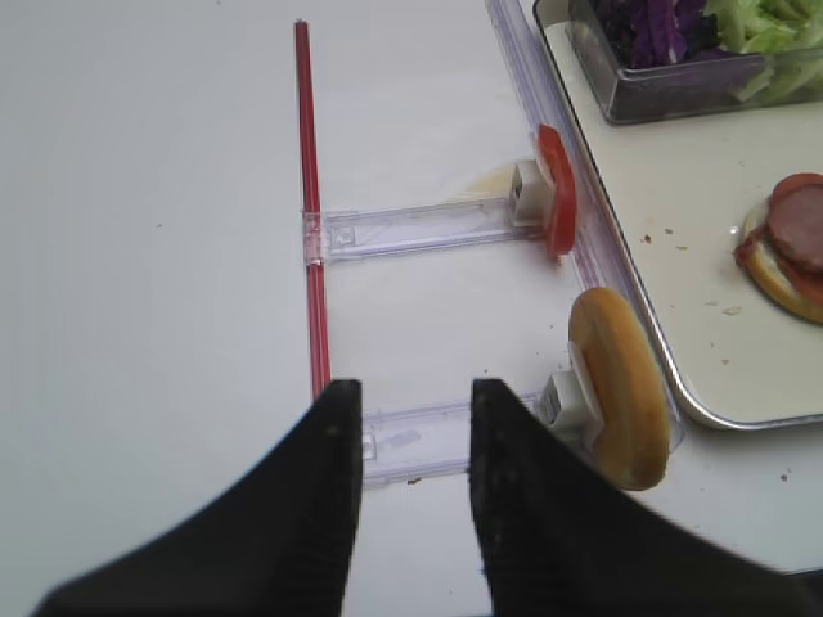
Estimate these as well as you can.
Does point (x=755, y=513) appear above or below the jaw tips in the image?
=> In the image, point (x=755, y=513) is below the jaw tips.
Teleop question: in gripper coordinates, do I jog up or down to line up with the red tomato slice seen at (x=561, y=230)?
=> In the gripper's frame, the vertical direction toward the red tomato slice seen at (x=561, y=230) is down.
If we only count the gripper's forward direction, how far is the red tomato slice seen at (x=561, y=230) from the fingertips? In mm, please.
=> The red tomato slice seen at (x=561, y=230) lies ahead of the gripper tips, along the gripper axis, by 240 mm.
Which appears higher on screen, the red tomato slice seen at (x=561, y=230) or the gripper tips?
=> The red tomato slice seen at (x=561, y=230) is higher in the picture.
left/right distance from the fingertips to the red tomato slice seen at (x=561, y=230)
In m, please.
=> The side offset from the fingertips to the red tomato slice seen at (x=561, y=230) works out to 0.086 m to the right.
